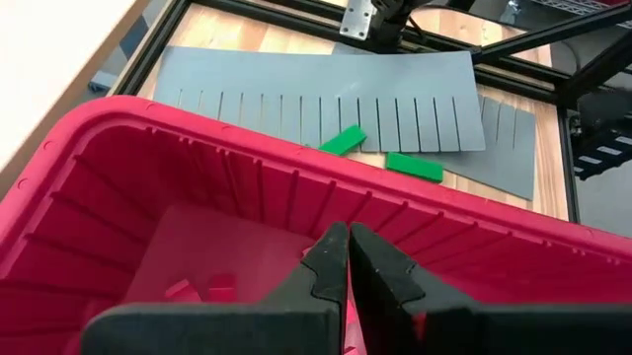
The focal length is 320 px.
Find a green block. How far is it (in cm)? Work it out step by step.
Location: (416, 167)
Opposite edges: (386, 159), (442, 174)
Span in the image = sqrt((442 - 386)**2 + (174 - 159)**2) = 58 px
Actual span ~ 9.2 cm
Depth = focal length * actual span / span in the image = 320 * 9.2 / 58 = 50.8 cm
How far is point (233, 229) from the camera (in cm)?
43.5
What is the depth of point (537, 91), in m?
0.602
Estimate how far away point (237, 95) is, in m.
0.523
